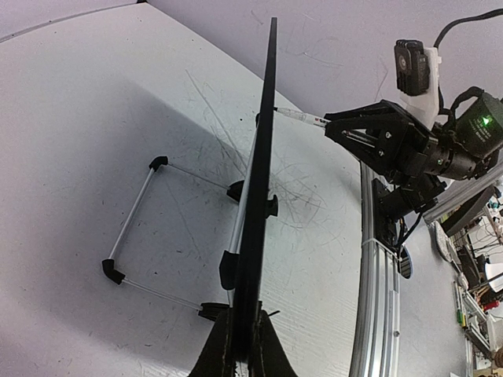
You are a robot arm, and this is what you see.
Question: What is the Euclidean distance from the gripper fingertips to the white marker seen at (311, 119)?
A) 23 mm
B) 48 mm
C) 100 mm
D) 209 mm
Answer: D

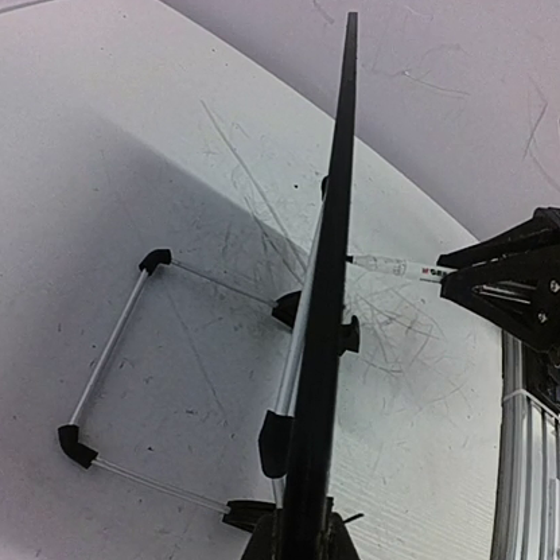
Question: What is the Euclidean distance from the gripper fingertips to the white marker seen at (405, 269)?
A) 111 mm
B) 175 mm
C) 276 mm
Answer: B

